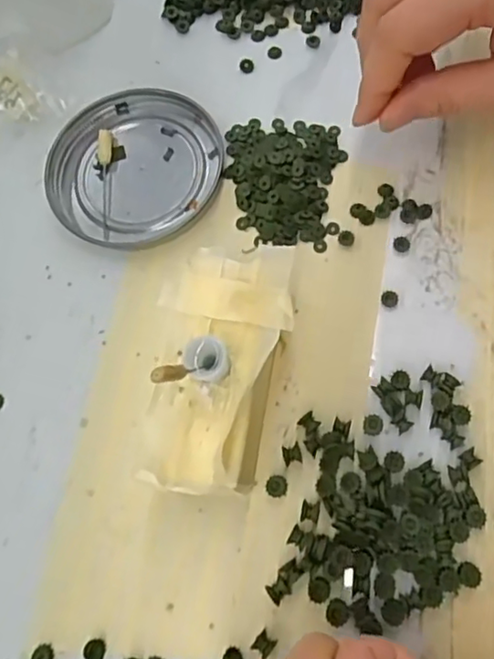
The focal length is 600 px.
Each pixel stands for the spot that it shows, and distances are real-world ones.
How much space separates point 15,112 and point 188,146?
0.278 ft

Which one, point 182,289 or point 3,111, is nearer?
point 182,289

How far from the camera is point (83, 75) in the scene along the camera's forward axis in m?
0.30

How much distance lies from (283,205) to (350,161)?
3.9cm

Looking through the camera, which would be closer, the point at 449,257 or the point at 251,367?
the point at 251,367

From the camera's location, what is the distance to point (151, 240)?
0.27m

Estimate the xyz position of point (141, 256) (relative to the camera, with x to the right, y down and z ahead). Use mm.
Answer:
(-45, -33, 270)

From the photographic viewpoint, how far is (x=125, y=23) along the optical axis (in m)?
0.30

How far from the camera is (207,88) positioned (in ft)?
0.94

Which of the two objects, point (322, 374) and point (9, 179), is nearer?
point (322, 374)

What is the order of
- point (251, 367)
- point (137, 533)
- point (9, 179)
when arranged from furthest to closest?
1. point (9, 179)
2. point (137, 533)
3. point (251, 367)

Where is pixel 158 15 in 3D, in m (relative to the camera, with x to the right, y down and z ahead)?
(-0.048, -0.165, 0.303)

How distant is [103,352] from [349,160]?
135mm

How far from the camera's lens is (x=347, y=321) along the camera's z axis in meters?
0.25

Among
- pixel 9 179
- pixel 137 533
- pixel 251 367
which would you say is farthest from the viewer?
pixel 9 179

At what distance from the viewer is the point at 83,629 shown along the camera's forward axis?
24.3cm

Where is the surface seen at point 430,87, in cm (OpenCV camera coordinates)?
(7.1, -9.4, 21.6)

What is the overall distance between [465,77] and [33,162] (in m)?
0.20

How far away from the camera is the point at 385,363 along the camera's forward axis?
24.1 cm

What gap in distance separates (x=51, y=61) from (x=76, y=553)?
0.23m

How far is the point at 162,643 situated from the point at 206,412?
3.23 inches

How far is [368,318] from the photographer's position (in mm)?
248

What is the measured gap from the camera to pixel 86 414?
26.3 centimetres
